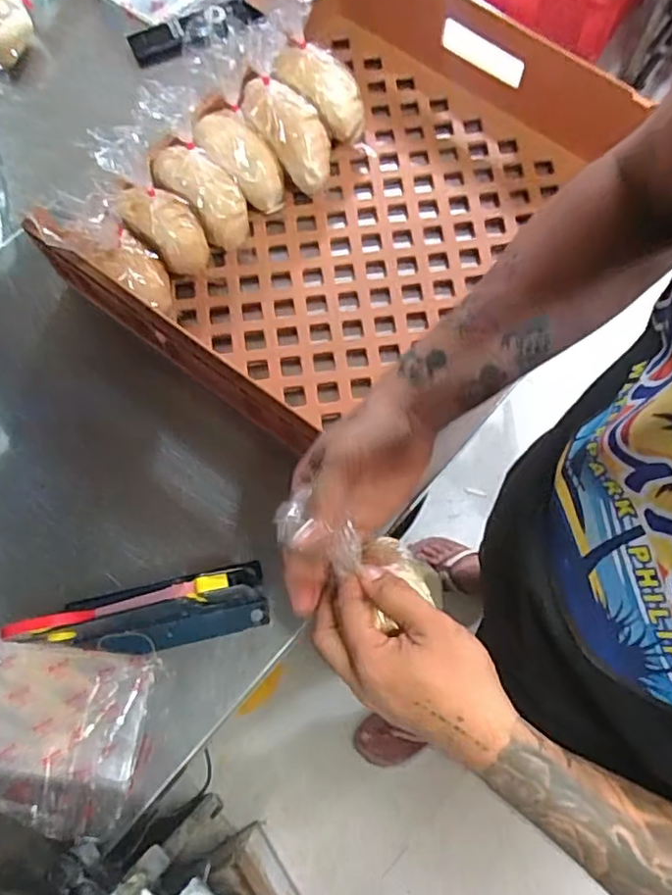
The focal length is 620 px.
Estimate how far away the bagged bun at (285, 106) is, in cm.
71.3
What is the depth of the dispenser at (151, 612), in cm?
59.9
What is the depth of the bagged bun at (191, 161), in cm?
70.1
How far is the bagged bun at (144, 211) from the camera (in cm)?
67.4
